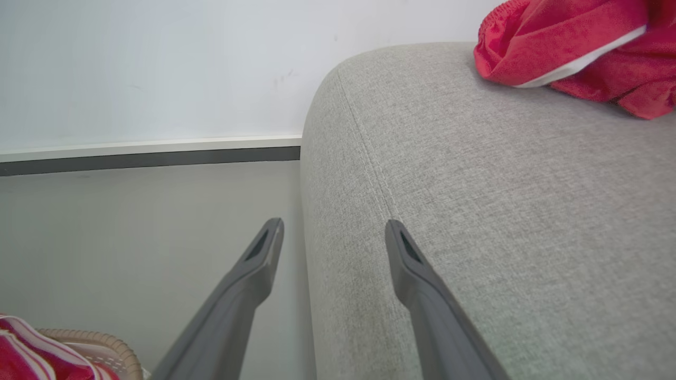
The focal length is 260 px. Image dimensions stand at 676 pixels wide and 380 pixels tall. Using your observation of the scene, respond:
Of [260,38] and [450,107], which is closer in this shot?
[450,107]

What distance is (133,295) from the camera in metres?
0.408

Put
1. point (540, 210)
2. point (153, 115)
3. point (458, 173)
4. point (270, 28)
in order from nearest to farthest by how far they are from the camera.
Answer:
point (540, 210), point (458, 173), point (270, 28), point (153, 115)

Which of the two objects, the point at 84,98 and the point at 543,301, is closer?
the point at 543,301

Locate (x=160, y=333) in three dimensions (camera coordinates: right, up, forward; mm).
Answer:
(-264, -184, 375)

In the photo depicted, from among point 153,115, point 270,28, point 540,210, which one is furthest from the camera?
point 153,115

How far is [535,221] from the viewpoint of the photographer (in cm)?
10.9

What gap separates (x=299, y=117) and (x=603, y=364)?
1.964 ft

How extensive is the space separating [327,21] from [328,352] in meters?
0.522

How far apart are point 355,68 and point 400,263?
0.221 metres

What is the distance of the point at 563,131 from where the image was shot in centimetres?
14.0

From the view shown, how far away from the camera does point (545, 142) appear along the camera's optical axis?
13.6 cm

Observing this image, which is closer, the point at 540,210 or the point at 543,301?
the point at 543,301

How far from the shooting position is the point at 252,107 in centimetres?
55.3

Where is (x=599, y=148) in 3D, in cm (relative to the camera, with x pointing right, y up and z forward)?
(13.8, 3.2, 12.8)

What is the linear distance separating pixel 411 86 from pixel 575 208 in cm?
13.7

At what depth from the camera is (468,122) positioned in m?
0.157

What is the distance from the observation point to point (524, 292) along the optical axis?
93 millimetres

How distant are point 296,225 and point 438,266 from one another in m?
0.433

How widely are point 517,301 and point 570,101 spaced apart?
5.80 inches

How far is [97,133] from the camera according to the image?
1.769 ft

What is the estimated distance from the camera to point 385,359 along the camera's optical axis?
0.107 m

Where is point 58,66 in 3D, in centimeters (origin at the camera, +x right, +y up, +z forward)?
(-50.6, 26.3, 43.2)
